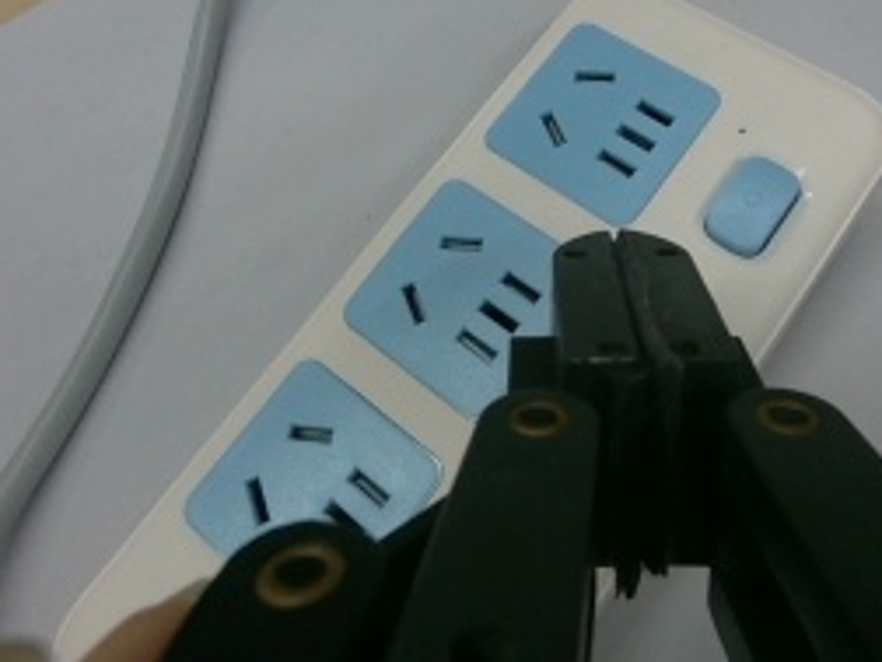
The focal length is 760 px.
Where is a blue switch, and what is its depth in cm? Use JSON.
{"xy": [761, 187], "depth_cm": 13.5}
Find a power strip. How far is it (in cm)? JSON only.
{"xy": [659, 127], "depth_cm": 14.4}
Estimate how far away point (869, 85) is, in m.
0.177
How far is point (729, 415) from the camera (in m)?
0.072
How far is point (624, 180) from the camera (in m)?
0.140
